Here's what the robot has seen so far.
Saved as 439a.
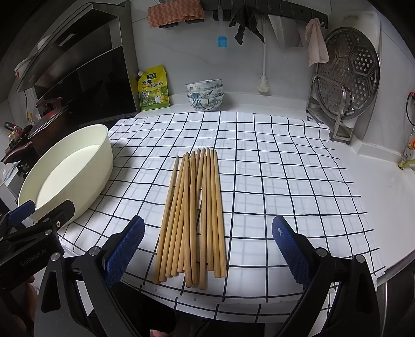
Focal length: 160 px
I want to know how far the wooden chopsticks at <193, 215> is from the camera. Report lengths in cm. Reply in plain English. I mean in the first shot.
Roughly 21.5 cm.

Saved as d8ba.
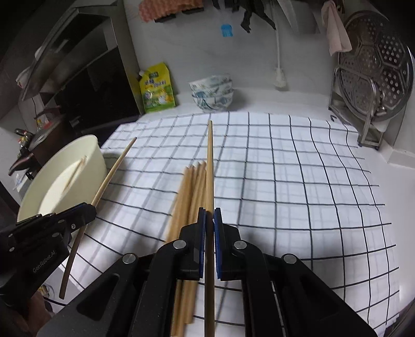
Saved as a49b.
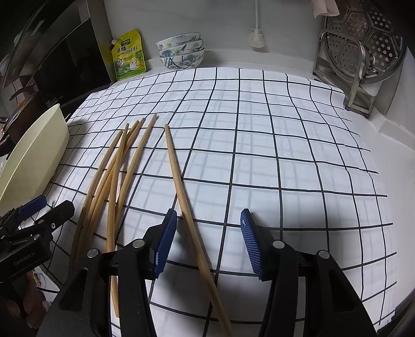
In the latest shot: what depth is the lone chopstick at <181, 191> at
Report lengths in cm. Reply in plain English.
Depth: 14.1 cm.

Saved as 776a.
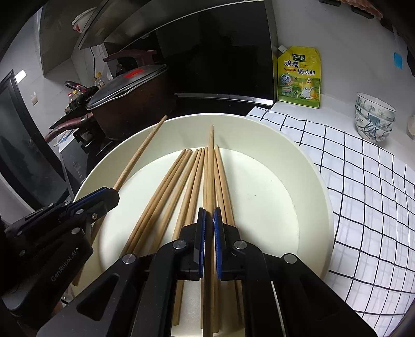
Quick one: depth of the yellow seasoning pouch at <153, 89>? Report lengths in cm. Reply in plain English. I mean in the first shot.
52.3 cm.

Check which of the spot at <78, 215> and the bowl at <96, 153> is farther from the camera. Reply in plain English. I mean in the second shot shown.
That's the bowl at <96, 153>.

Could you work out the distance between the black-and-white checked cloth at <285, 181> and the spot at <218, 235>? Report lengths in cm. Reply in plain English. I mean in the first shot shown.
Looks like 15.1 cm.

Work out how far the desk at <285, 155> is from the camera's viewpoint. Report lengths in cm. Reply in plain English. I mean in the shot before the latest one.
It's about 15.7 cm away.

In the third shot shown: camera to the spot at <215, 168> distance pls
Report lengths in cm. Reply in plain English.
15.6 cm, roughly.

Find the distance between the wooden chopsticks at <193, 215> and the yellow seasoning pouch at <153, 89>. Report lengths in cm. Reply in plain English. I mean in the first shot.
Looks like 53.2 cm.

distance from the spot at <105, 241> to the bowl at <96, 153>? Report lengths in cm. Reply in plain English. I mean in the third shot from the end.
That's roughly 15.6 cm.

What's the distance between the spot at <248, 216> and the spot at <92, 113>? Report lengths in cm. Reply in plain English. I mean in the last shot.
Approximately 33.4 cm.

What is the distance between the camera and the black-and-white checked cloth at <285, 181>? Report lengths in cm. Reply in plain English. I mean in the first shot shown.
Around 25.4 cm.

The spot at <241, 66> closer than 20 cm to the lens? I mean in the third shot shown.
No

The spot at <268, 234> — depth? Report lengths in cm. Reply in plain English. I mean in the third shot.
Roughly 8.6 cm from the viewpoint.

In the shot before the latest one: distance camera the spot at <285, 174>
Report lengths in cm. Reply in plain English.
Roughly 14.4 cm from the viewpoint.

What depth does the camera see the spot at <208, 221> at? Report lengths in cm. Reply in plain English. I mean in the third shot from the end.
Roughly 11.4 cm.

